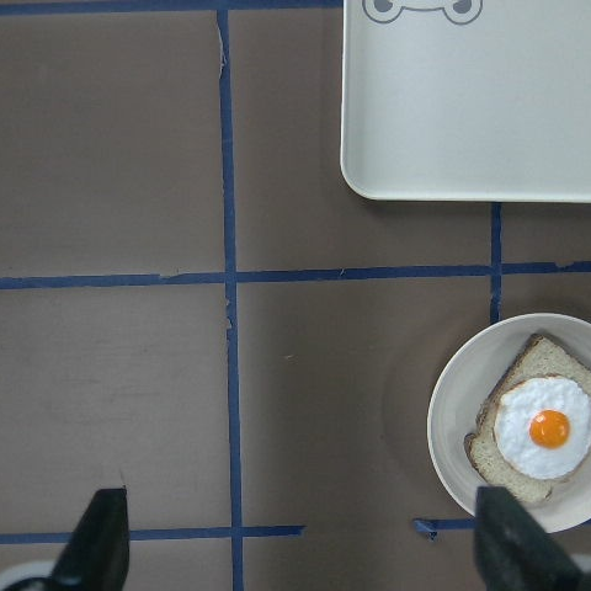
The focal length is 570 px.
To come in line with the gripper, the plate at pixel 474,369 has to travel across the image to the left.
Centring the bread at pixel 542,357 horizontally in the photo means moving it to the left.
